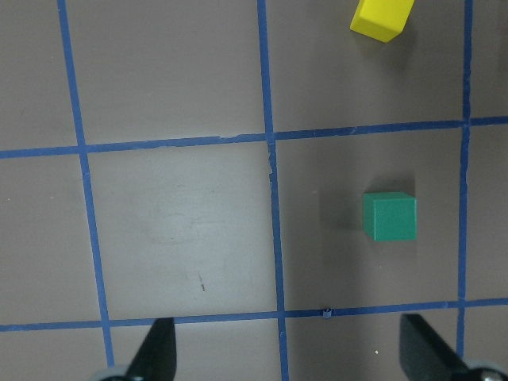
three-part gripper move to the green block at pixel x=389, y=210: 14.2 cm to the right, 0.7 cm up and 26.7 cm forward.
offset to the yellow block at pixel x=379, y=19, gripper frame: 11.9 cm to the right, 21.6 cm up and 25.3 cm forward.
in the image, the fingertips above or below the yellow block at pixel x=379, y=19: Below.
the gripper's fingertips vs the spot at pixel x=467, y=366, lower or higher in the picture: Higher.
